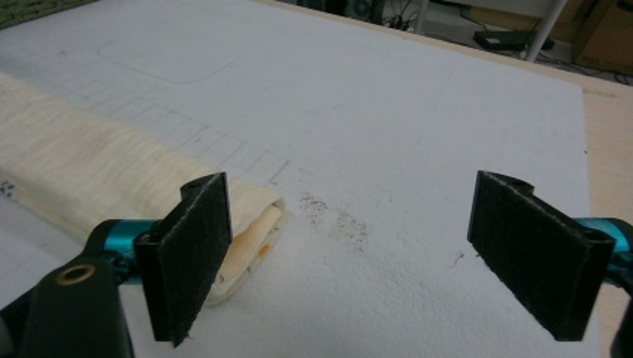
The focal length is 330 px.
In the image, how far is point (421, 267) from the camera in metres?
0.180

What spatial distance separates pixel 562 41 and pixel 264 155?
250.9cm

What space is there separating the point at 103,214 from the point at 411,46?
0.352 m

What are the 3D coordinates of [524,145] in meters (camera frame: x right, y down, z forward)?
(0.168, -0.027, 0.260)

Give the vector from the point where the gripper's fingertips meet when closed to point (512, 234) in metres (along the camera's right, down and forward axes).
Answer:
(0.041, 0.008, -0.030)

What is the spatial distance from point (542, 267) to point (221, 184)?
0.087 m

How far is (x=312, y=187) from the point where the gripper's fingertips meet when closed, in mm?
107

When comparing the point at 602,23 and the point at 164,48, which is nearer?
the point at 164,48

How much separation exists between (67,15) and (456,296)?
1.731 feet

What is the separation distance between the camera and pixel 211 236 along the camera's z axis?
0.296 feet

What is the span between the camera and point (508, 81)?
13.09 inches

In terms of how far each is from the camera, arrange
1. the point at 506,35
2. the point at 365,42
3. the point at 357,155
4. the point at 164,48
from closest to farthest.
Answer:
the point at 357,155 < the point at 164,48 < the point at 365,42 < the point at 506,35

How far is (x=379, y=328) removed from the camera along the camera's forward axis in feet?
0.510

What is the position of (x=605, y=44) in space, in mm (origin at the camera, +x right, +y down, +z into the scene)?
(1552, -723, 1733)

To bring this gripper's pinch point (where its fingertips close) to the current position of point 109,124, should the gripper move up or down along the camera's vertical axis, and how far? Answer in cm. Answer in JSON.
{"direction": "up", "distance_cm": 4.3}

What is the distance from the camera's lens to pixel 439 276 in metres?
0.176

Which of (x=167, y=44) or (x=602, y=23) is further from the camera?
(x=602, y=23)

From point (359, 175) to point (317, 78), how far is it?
0.137 m

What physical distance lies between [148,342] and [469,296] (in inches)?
6.26

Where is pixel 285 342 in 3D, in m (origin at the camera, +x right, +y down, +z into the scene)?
(-0.014, 0.076, 0.150)

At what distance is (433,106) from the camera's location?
293mm

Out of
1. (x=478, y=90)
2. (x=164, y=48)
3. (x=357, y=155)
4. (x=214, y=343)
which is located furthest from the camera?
(x=164, y=48)

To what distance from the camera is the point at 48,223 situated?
190 mm

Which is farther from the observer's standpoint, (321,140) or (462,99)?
(462,99)

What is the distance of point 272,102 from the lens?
0.288m

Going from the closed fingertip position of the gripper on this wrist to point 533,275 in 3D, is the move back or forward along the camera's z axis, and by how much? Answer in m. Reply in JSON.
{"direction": "back", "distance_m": 0.037}

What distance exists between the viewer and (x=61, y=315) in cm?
4.9
